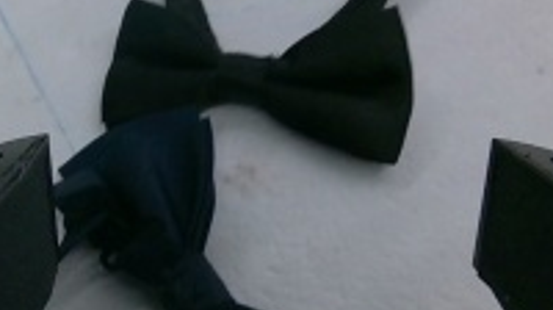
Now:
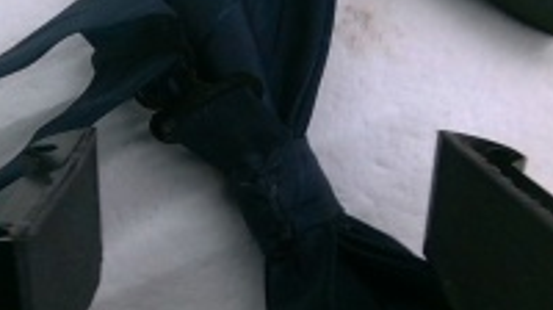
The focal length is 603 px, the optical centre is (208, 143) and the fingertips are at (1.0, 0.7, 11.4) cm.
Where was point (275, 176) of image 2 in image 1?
[179, 280]
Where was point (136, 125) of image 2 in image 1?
[96, 266]
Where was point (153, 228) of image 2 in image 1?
out of view
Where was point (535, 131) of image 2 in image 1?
[382, 230]
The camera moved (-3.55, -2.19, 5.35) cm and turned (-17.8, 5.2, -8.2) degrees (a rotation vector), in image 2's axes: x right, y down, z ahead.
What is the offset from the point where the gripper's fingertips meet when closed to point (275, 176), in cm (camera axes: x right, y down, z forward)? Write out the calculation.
Same point in image 1: (179, 280)
Lens distortion: small
Corrected for the turn = (179, 280) rotated by (17.8, -5.2, 8.2) degrees = (119, 82)
Shift in x = 119 - 275 = -156 px
Pixels from centre = 119 - 208 = -89 px
Depth = (focal length × move right - pixels from centre × move ahead) / shift = (603 × (-3.55) - (-89) × 5.35) / (-156) = (-2140.65 - (-476.15)) / (-156) = -1664.5 / (-156) = 10.7 cm
Right of the camera = (x - centre x) × depth / focal length = (275 - 208) × 10.7 / 603 = 1.2 cm
Down from the camera = (y - centre y) × depth / focal length = (176 - 143) × 10.7 / 603 = 0.6 cm
From the fingertips = (right, down, depth) - fingertips = (1.2, 0.6, 10.7) - (1.0, 0.7, 11.4) = (0.2, -0.1, -0.7) cm
Between the fingers? yes
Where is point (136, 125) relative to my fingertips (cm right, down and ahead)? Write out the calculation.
Same point in image 1: (96, 266)
Lens distortion: small
Corrected for the turn = (96, 266) rotated by (17.8, -5.2, 8.2) degrees = (36, 56)
Shift in x = 36 - 136 = -100 px
Pixels from centre = 36 - 208 = -172 px
Depth = (focal length × move right - pixels from centre × move ahead) / shift = (603 × (-3.55) - (-172) × 5.35) / (-100) = (-2140.65 - (-920.2)) / (-100) = -1220.45 / (-100) = 12.2 cm
Right of the camera = (x - centre x) × depth / focal length = (136 - 208) × 12.2 / 603 = -1.5 cm
Down from the camera = (y - centre y) × depth / focal length = (125 - 143) × 12.2 / 603 = -0.4 cm
From the fingertips = (right, down, depth) - fingertips = (-1.5, -0.4, 12.2) - (1.0, 0.7, 11.4) = (-2.5, -1.1, 0.8) cm
Between the fingers? maybe
